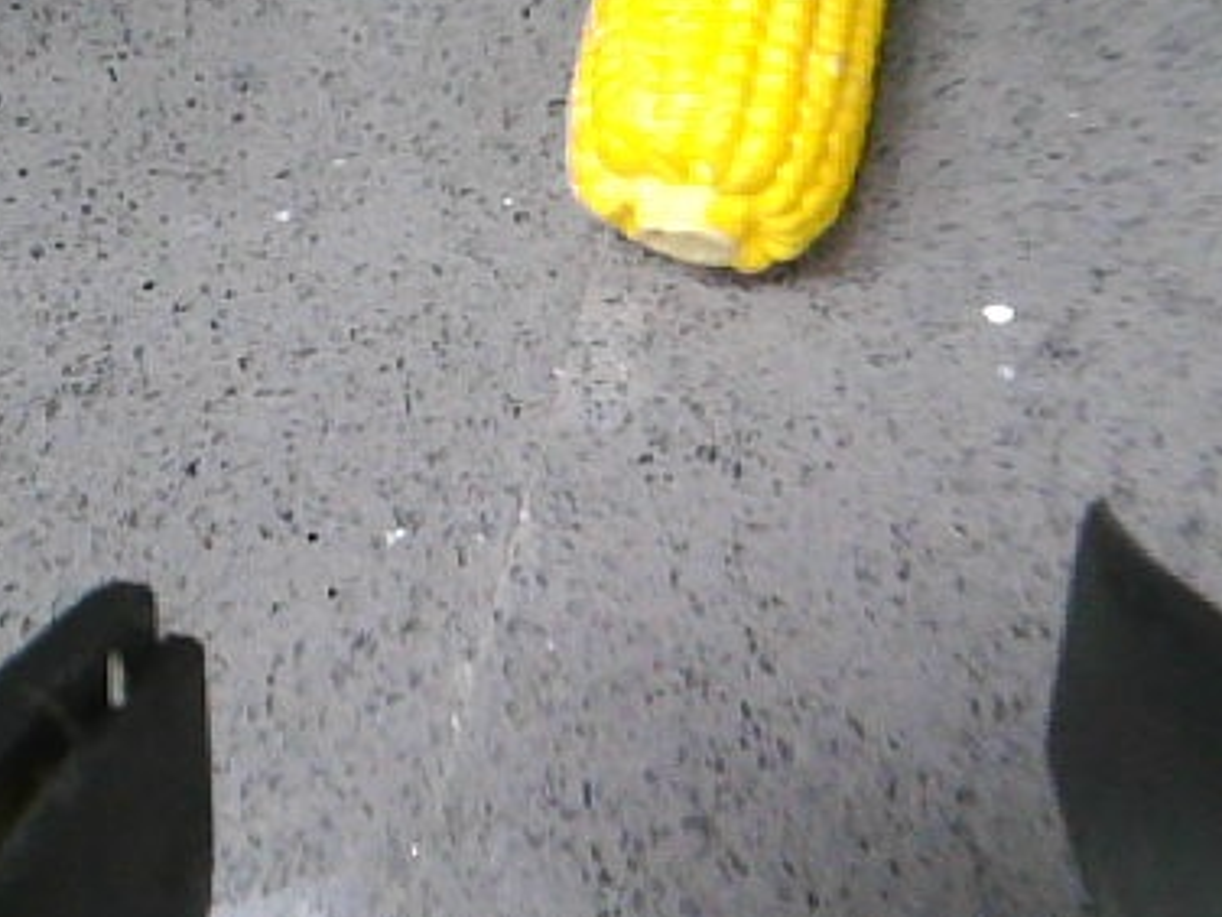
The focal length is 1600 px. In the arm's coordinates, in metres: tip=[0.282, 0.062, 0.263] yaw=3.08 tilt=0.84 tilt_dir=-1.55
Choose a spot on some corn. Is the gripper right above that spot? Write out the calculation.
Corn: at (736, 21)
Where the gripper would land: (727, 902)
Gap right in the image ≈ 0.011 m
Gap up in the image ≈ 0.130 m
Image right, in the arm's axes = (cos(yaw), sin(yaw)) = (cos(3.08), sin(3.08)) = (-0.998, 0.062)
Image up, in the arm's axes = (-sin(yaw), cos(yaw)) = (-0.062, -0.998)
Move = gap right · image right + gap up · image up = 0.011 · (-0.998, 0.062) + 0.130 · (-0.062, -0.998) = (-0.019, -0.129) m
Goal = tip + move = (0.282, 0.062) + (-0.019, -0.129) = (0.263, -0.067) m
Length of the move = √((-0.019)² + (-0.129)²) = 0.130 m
Lined up (within 0.02 m)? 0.130 ≥ 0.02, so no
